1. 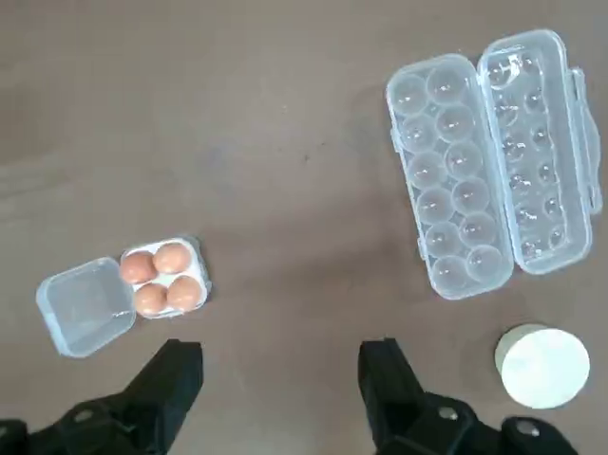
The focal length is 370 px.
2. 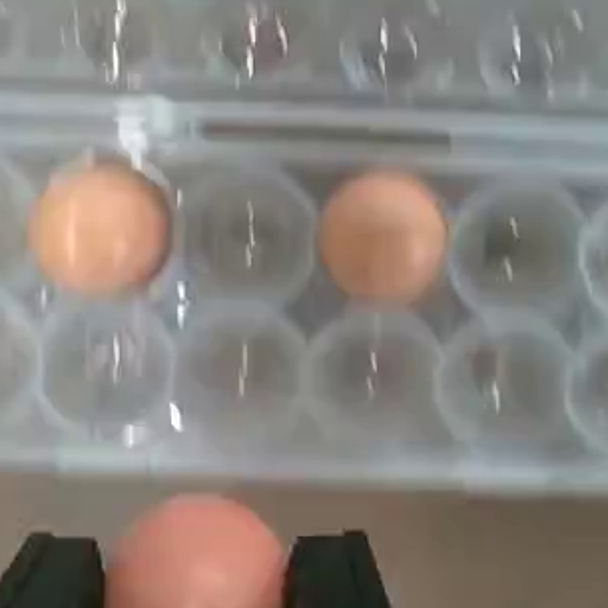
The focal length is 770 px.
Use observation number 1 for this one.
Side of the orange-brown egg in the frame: left.
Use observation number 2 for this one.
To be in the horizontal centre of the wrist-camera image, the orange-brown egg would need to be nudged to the right.
